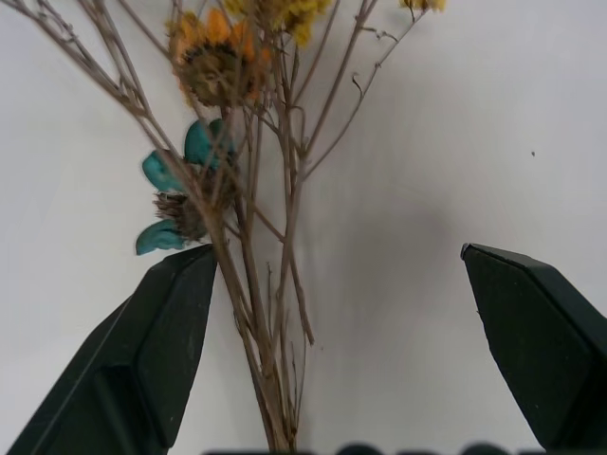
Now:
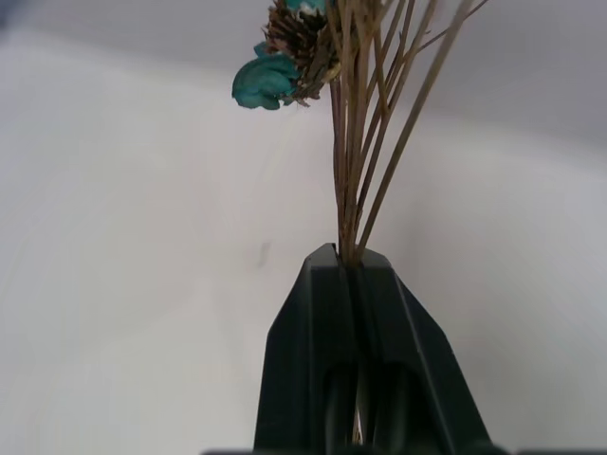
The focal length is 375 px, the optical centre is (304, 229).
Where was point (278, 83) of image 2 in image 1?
moved
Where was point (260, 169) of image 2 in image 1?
out of view
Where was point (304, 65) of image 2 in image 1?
on the gripper
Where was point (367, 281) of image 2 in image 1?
on the gripper
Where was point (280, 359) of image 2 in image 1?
on the gripper
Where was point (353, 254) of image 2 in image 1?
on the gripper
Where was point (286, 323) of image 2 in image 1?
on the gripper
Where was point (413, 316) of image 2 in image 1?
on the gripper
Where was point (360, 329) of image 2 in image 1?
on the gripper
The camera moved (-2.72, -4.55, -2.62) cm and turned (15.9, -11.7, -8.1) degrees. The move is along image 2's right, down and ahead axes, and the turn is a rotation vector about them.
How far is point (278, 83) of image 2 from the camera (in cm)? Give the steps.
In image 1: it moved, so can't triangulate
Depth by eye ≈ 11.7 cm
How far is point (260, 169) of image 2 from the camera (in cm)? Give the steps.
In image 1: out of view, so can't triangulate
Depth by eye ≈ 23.2 cm
